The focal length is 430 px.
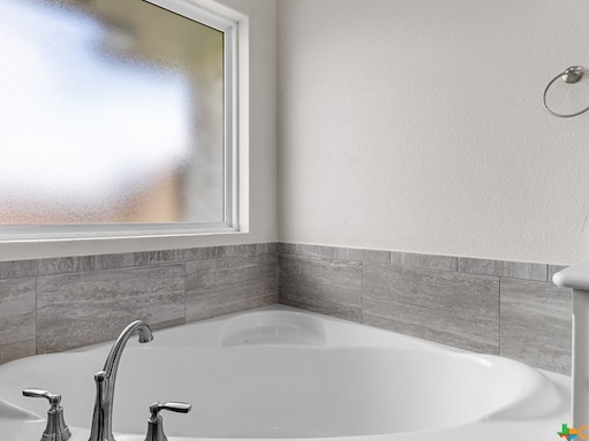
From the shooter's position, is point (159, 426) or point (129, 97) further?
point (129, 97)

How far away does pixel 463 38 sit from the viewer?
1.70 metres

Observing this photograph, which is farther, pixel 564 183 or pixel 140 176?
pixel 140 176

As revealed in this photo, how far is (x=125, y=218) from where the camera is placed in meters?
1.88

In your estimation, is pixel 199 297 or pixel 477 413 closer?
pixel 477 413

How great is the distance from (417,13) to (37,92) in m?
1.59

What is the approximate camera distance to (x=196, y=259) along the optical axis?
2.01m

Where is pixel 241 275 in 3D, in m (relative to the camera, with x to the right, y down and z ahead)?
(-0.28, 0.29, 2.22)

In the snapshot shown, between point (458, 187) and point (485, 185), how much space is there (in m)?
0.11

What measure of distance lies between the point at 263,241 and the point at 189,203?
0.46 meters

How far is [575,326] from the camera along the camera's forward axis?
0.95 m

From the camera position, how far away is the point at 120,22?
73.2 inches

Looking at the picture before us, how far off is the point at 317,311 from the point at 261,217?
0.59 meters

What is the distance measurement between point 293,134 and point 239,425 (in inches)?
57.4

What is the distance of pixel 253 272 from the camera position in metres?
2.28

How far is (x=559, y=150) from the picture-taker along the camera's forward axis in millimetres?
1489

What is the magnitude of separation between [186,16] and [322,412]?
1.99m

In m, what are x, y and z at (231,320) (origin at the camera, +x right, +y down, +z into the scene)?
(-0.30, 0.48, 2.03)

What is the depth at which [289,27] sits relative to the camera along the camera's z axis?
233 cm

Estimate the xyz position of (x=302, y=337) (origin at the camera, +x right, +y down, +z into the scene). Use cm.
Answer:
(4, 57, 207)

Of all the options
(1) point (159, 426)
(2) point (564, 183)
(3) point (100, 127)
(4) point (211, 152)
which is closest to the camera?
(1) point (159, 426)

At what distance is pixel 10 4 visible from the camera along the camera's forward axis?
5.00 ft

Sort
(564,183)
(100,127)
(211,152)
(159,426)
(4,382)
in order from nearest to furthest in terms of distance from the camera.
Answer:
1. (159,426)
2. (4,382)
3. (564,183)
4. (100,127)
5. (211,152)
